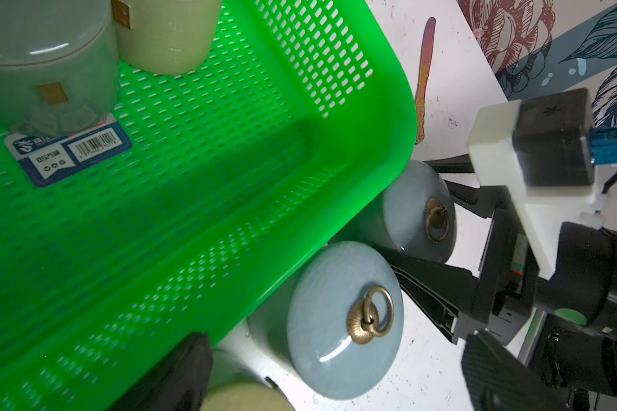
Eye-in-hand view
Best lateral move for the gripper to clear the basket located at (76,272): right.
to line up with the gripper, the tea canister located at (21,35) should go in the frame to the right.
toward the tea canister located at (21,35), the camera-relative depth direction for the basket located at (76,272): closer
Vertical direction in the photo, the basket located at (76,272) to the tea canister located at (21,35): up.
